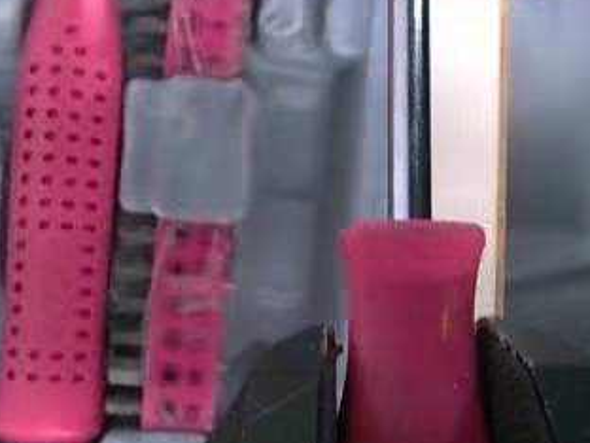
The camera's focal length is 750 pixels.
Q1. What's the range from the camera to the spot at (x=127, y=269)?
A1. About 16.5 centimeters.

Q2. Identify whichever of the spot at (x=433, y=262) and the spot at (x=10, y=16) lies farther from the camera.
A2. The spot at (x=10, y=16).

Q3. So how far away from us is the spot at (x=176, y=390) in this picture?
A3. About 15.8 centimeters.

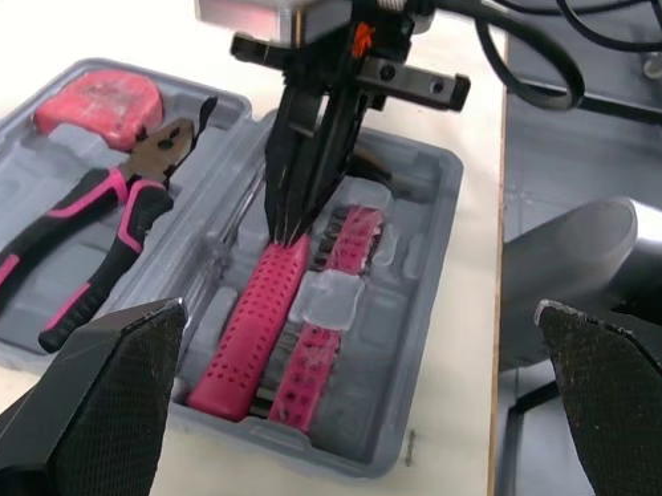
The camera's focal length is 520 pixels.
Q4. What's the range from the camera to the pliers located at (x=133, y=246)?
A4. About 23.7 centimeters.

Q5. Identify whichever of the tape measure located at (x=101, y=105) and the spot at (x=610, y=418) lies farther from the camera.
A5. The tape measure located at (x=101, y=105).

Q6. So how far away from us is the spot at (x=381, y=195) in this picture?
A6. About 28.3 centimeters.

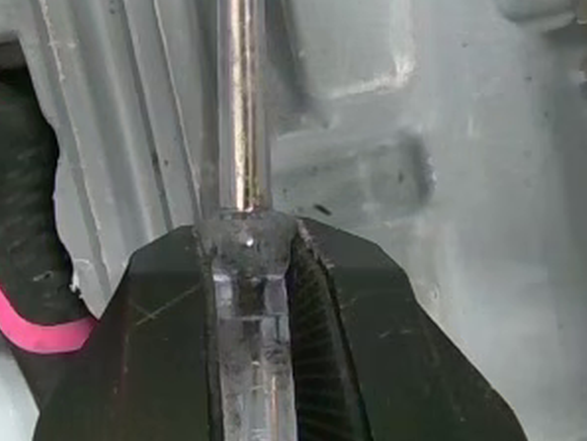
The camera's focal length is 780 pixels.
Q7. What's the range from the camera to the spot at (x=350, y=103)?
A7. About 11.2 centimeters.

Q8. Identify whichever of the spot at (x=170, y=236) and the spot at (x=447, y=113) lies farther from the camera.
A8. The spot at (x=447, y=113).

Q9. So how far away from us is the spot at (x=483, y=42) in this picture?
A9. About 11.4 centimeters.

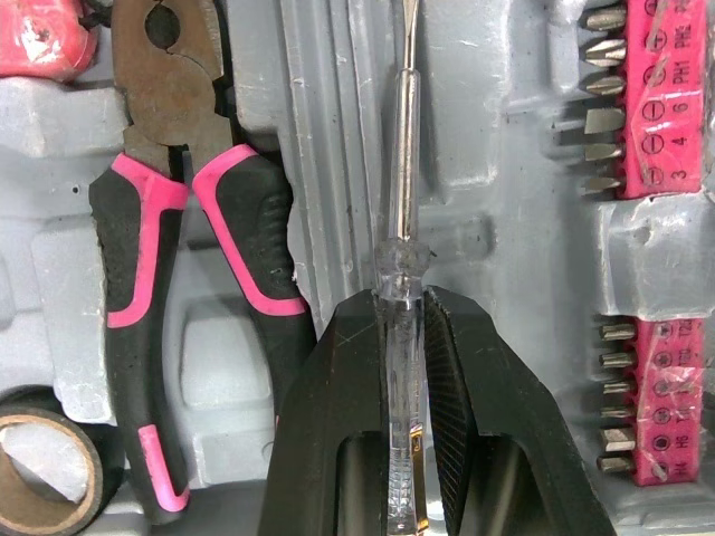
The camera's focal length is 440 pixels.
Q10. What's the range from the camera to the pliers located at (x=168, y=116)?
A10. About 10.4 centimeters.

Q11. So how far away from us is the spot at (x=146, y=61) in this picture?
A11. About 10.3 centimeters.

